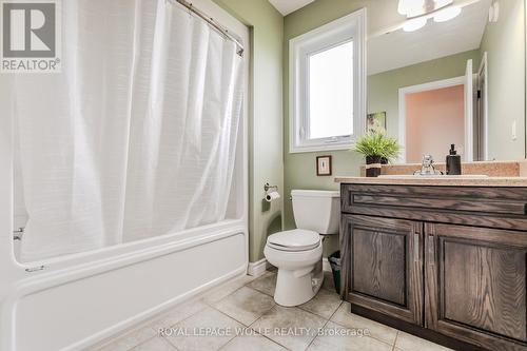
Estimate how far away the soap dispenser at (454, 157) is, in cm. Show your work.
Edge pixels: (453, 143), (453, 175)
Actual size ≈ 18.8 cm
Size in the image = 175 - 143 = 32 px
Focal length ≈ 240 px
Depth = focal length * actual size / size in the image = 240 * 18.8 / 32 = 141.0 cm
